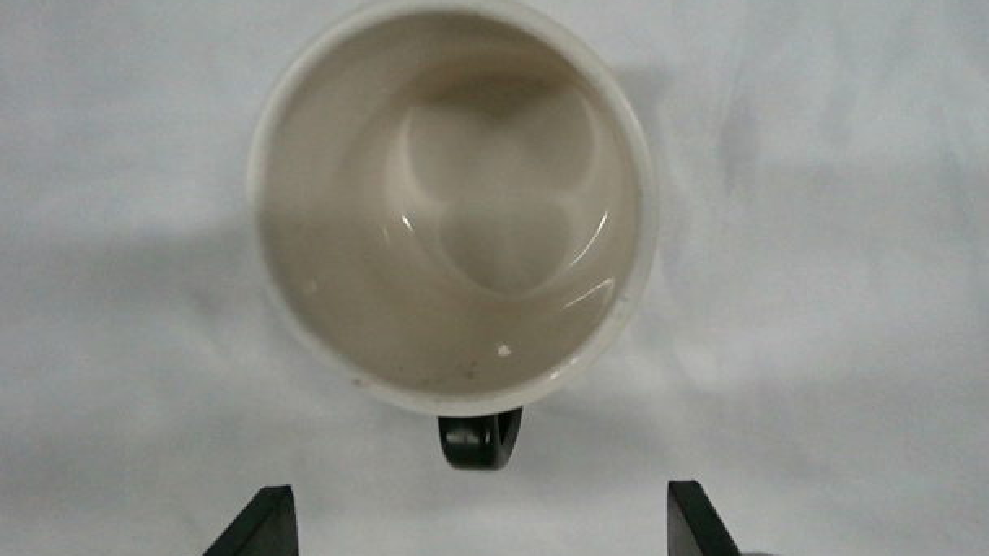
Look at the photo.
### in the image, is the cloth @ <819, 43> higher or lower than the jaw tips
In the image, the cloth @ <819, 43> appears higher than the jaw tips.

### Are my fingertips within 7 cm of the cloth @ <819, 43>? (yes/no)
No.

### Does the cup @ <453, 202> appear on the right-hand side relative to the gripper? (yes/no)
No.

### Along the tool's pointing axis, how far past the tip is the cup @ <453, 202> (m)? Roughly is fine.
About 0.06 m.

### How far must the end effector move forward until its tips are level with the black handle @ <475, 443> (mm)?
37 mm or so.

